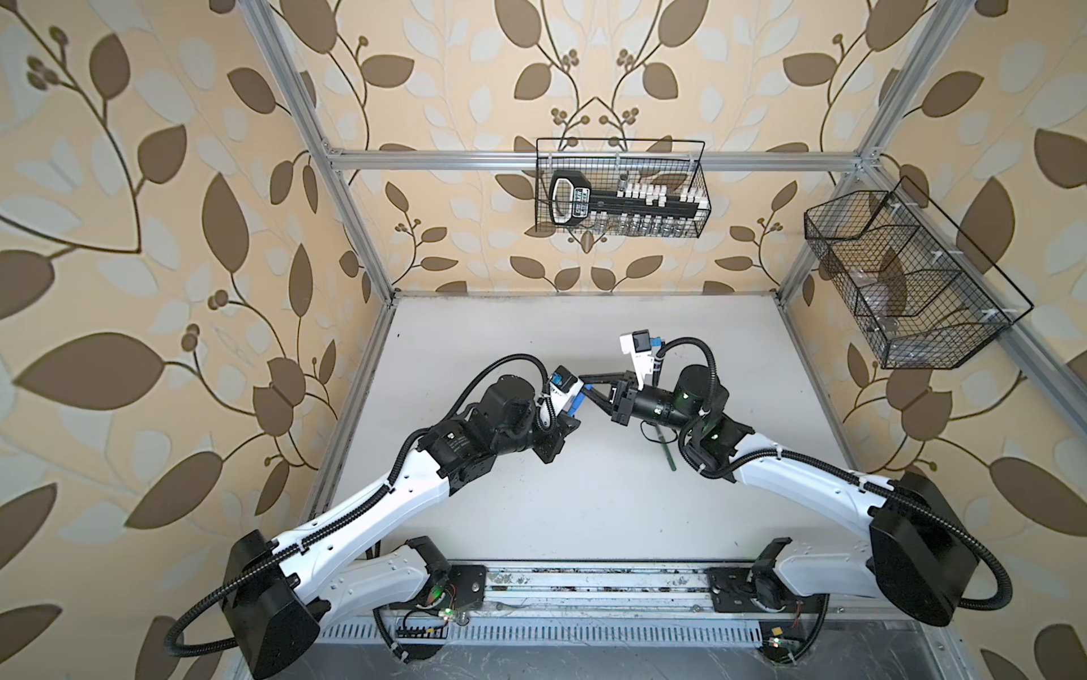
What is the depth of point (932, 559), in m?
0.42
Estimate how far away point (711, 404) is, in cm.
56.1
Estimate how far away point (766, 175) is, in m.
0.96
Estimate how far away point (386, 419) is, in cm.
98.3
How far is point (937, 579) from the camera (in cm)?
40.8
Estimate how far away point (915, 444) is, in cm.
80.9
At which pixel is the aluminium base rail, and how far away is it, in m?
(518, 606), 0.737 m
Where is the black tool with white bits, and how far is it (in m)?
(647, 196), 0.832 m
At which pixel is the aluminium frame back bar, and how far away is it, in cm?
(667, 160), 91.5 cm
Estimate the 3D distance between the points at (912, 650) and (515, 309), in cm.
107.8
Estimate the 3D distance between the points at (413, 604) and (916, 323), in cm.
97.7
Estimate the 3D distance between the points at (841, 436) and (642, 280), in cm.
62.9
